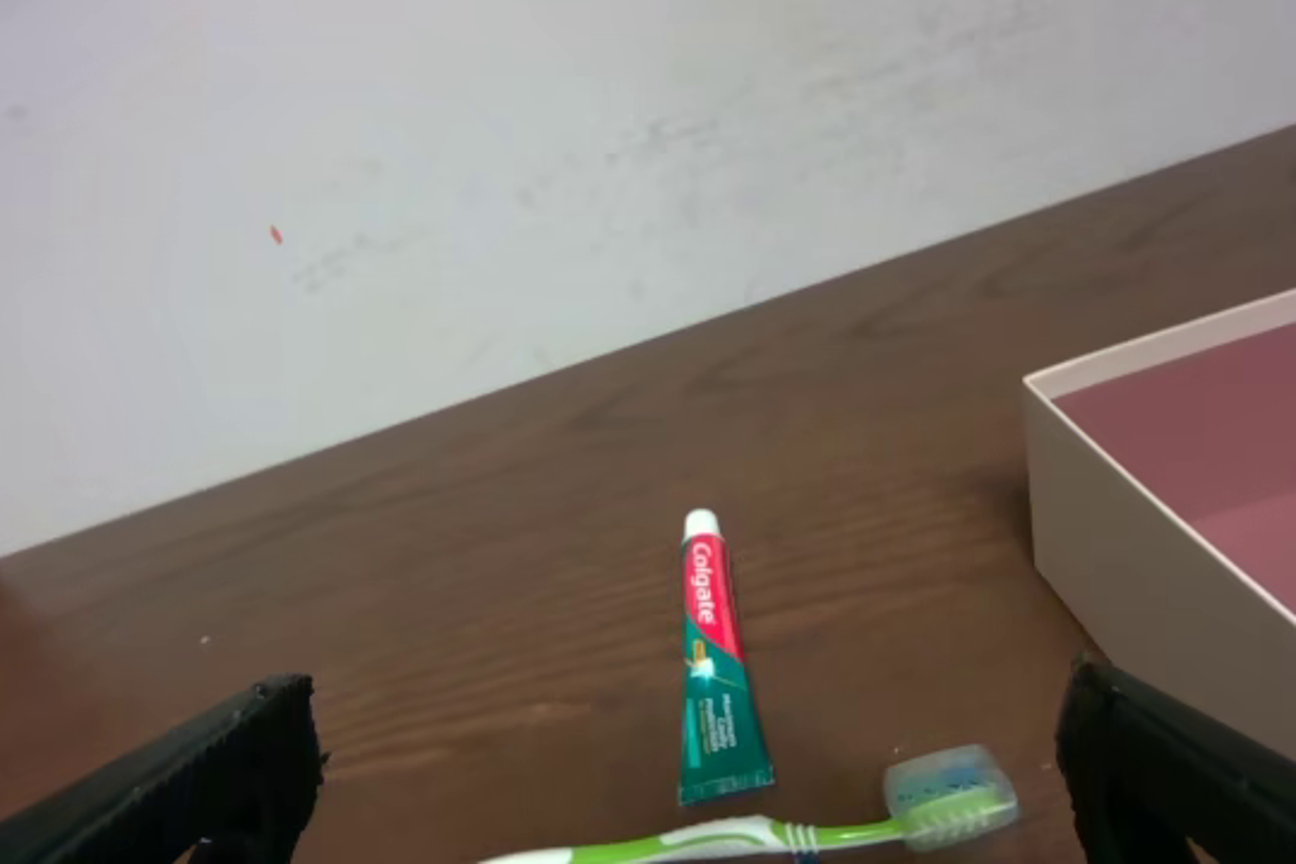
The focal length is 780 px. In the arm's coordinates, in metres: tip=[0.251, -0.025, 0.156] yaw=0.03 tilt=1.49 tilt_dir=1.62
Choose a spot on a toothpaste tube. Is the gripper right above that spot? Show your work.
Toothpaste tube: pixel (728, 766)
Going straight down, the gripper lands: below the image
Gap right in the image ≈ -0.023 m
Gap up in the image ≈ 0.112 m
Image right, in the arm's axes = (cos(yaw), sin(yaw)) = (cos(0.03), sin(0.03)) = (1.000, 0.030)
Image up, in the arm's axes = (-sin(yaw), cos(yaw)) = (-0.030, 1.000)
Move = gap right × image right + gap up × image up = -0.023 × (1.000, 0.030) + 0.112 × (-0.030, 1.000) = (-0.026, 0.111) m
New position = tip + move = (0.251, -0.025) + (-0.026, 0.111) = (0.225, 0.086) m
Length of the move = √((-0.026)² + 0.111²) = 0.114 m
Lined up (within 0.02 m)? 0.114 ≥ 0.02, so no
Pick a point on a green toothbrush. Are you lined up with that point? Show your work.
Green toothbrush: pixel (951, 802)
Going straight down, the gripper lands: below the image
Gap right in the image ≈ 0.046 m
Gap up in the image ≈ 0.082 m
Image right, in the arm's axes = (cos(yaw), sin(yaw)) = (cos(0.03), sin(0.03)) = (1.000, 0.030)
Image up, in the arm's axes = (-sin(yaw), cos(yaw)) = (-0.030, 1.000)
Move = gap right × image right + gap up × image up = 0.046 × (1.000, 0.030) + 0.082 × (-0.030, 1.000) = (0.044, 0.083) m
New position = tip + move = (0.251, -0.025) + (0.044, 0.083) = (0.295, 0.058) m
Length of the move = √(0.044² + 0.083²) = 0.094 m
Lined up (within 0.02 m)? 0.094 ≥ 0.02, so no
